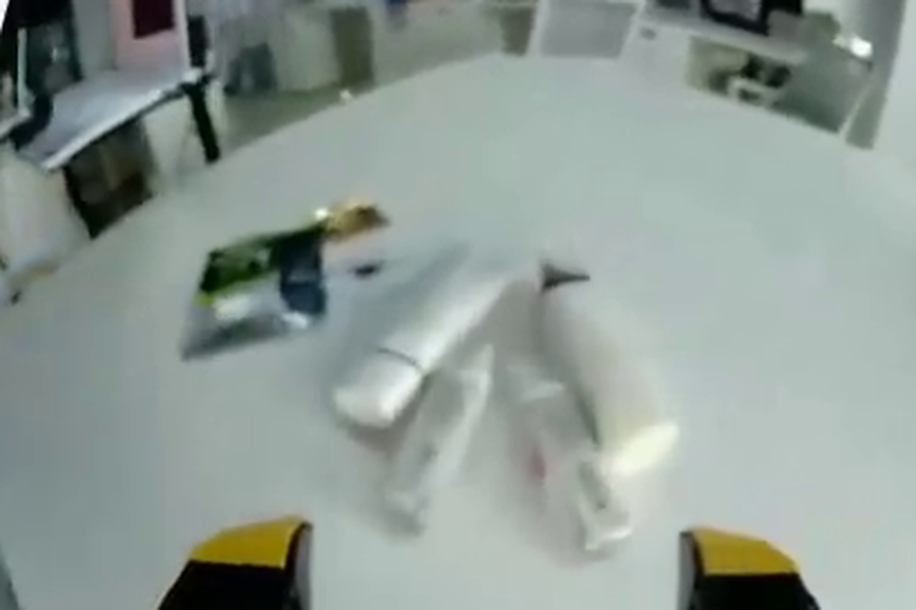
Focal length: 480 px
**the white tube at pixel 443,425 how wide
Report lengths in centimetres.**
about 3.2 centimeters

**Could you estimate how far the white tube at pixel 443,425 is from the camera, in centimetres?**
about 23.0 centimeters

